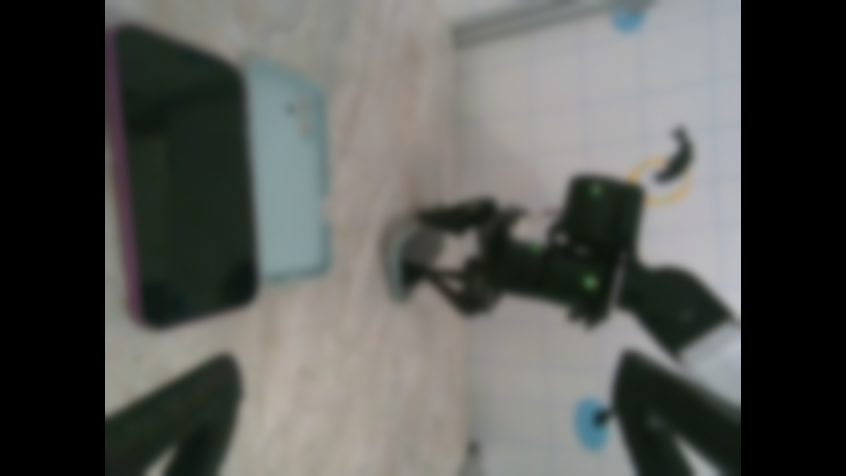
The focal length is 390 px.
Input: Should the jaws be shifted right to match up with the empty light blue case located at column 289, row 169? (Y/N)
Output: N
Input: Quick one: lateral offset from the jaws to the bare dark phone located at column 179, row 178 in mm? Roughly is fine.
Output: left 127 millimetres
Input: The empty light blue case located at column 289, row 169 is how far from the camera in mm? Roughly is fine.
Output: 283 millimetres
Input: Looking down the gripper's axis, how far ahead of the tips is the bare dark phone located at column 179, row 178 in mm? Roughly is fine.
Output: 121 millimetres
